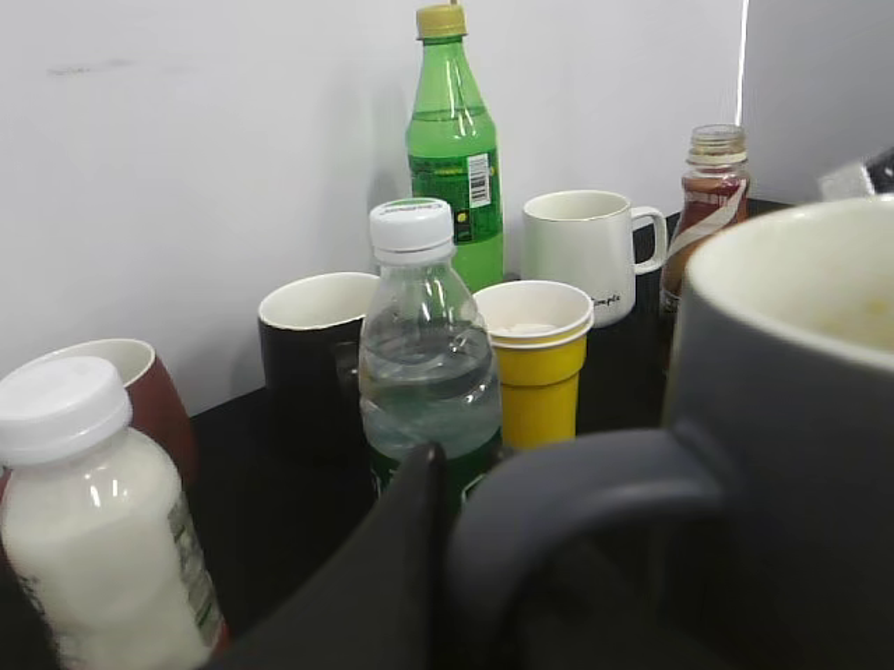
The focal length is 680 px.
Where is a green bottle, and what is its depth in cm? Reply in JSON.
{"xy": [451, 133], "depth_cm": 43.4}
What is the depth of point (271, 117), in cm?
44.4
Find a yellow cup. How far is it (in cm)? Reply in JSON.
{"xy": [538, 321], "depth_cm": 40.8}
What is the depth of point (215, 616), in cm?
26.1
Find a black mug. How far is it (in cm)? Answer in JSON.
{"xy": [324, 349], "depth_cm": 36.9}
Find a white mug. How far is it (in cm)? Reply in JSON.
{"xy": [579, 231], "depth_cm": 50.1}
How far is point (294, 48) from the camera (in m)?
0.441
